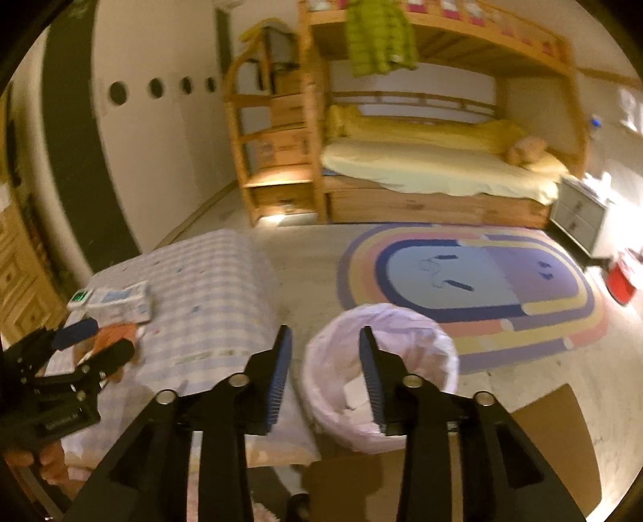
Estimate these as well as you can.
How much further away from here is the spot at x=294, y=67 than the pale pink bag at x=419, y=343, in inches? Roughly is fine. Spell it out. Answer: Forty-five inches.
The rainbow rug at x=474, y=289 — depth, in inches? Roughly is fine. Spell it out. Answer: Thirty-four inches.
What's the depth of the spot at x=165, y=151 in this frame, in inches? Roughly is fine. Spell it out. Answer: Fifty-one inches.
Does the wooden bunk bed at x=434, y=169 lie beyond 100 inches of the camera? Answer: No.
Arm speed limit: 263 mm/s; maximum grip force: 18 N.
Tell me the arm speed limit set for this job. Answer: The arm speed limit is 263 mm/s.
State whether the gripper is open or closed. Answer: It is open.
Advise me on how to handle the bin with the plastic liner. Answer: Grip the bin's rim and liner together and keep it upright so the liner doesn't slip or tear and the contents don't spill.
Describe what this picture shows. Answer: Black gripper jaws reach into a bedroom with a wooden bunk bed, a colourful striped rug, a bin lined with a pale plastic bag and a checked cloth surface on the left.
